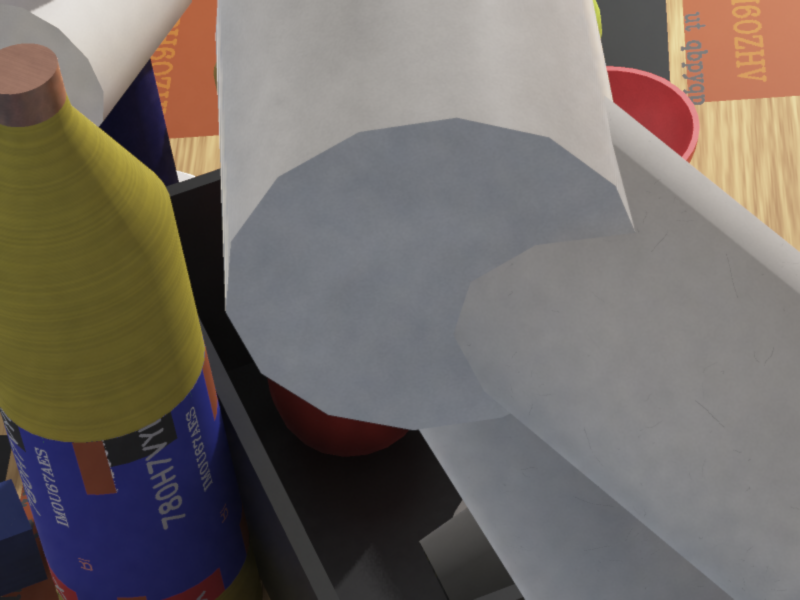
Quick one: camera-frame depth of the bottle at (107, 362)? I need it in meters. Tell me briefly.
Approximately 1.08 metres.

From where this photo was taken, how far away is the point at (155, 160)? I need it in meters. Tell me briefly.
The depth is 1.33 metres.

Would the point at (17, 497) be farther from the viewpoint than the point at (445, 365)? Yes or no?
yes

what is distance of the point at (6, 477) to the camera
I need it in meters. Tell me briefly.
I'd say 1.32 metres.

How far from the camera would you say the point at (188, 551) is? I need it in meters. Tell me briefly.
That's 1.17 metres.

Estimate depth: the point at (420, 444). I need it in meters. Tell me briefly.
Its depth is about 1.30 metres.

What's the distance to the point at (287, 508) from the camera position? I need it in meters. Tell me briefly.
Estimated at 1.12 metres.

